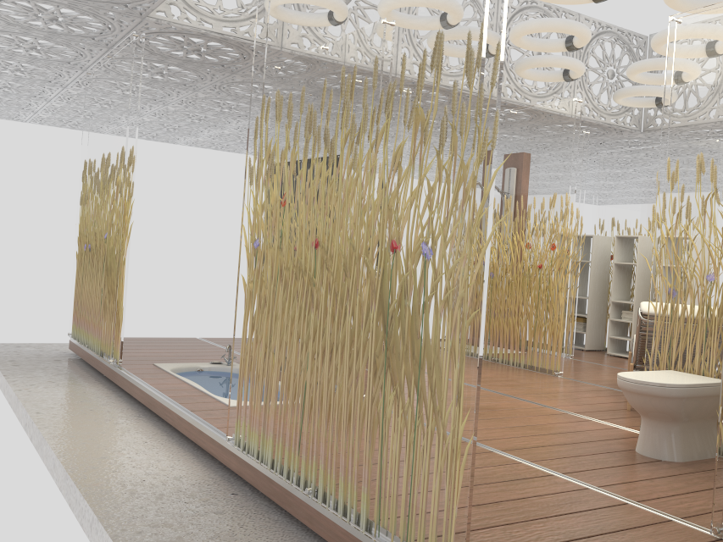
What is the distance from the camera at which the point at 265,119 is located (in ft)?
11.7

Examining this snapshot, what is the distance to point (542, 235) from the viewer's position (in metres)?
7.18

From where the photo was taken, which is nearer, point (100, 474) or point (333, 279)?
point (333, 279)

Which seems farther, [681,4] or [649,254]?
[649,254]

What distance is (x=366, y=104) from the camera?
9.08ft

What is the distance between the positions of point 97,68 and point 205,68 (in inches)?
43.7

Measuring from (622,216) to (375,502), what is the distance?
7757 mm

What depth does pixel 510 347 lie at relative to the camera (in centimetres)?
748

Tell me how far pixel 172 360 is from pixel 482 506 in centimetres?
396

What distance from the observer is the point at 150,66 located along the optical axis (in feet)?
25.7

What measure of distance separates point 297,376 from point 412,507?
918 millimetres

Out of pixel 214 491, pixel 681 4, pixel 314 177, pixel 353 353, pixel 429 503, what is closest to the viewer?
pixel 429 503

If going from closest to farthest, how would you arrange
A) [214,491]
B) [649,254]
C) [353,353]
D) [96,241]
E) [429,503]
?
[429,503] → [353,353] → [214,491] → [96,241] → [649,254]

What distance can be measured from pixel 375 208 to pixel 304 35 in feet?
3.36

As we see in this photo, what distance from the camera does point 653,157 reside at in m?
9.08

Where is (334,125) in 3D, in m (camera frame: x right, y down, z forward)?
(-0.11, -0.58, 2.98)

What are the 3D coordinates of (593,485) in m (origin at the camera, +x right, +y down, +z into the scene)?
(1.07, 0.99, 3.43)

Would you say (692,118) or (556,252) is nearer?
(692,118)

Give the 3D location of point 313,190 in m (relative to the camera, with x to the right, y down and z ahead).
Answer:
(-0.20, -0.33, 3.10)

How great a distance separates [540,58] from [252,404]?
521 centimetres

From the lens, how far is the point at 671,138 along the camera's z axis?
14.8 feet

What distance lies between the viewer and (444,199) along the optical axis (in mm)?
2329

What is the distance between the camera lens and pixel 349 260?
9.24ft
